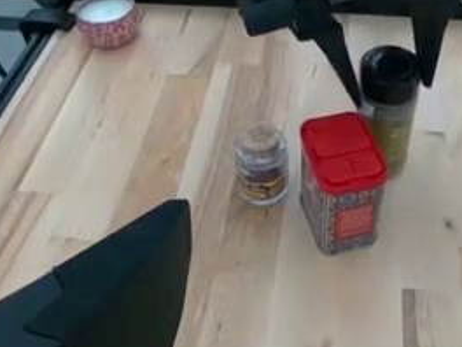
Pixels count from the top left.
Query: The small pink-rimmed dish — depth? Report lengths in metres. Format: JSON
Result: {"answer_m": 0.575}
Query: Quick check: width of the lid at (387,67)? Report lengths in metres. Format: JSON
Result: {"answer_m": 0.040}
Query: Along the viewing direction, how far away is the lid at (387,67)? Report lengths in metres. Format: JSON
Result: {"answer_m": 0.406}
